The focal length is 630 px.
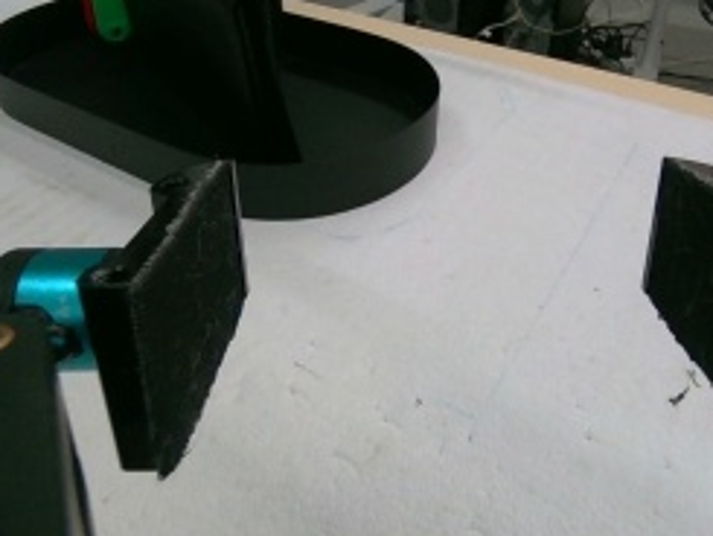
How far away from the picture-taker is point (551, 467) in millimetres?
192

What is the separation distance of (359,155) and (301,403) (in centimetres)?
11.4

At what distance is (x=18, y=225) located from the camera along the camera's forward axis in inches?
11.59

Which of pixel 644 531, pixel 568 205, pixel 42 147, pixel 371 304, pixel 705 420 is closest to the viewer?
pixel 644 531

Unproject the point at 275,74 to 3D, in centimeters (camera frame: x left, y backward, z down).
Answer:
(3.6, -27.8, -8.6)

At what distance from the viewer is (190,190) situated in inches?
3.90

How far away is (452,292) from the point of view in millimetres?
250

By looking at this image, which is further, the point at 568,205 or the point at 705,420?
the point at 568,205

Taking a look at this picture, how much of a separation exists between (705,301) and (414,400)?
0.131m

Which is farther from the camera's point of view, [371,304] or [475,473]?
[371,304]

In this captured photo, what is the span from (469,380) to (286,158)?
0.145 metres

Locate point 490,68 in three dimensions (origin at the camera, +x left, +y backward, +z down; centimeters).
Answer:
(-8.9, -40.7, -13.2)

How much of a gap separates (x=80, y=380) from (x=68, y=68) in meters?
0.271

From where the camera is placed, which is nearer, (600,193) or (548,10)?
(600,193)

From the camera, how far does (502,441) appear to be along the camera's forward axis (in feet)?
0.655

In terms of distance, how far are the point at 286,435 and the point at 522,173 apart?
18.0 cm

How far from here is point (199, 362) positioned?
98 mm

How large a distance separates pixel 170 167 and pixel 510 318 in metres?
0.167

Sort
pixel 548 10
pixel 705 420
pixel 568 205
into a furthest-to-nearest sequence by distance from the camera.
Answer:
pixel 548 10, pixel 568 205, pixel 705 420

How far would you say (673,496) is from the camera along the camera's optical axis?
183mm

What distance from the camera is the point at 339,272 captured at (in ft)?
0.861

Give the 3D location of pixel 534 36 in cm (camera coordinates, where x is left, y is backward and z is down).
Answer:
(-47.6, -163.5, -61.9)

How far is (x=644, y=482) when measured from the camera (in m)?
0.187
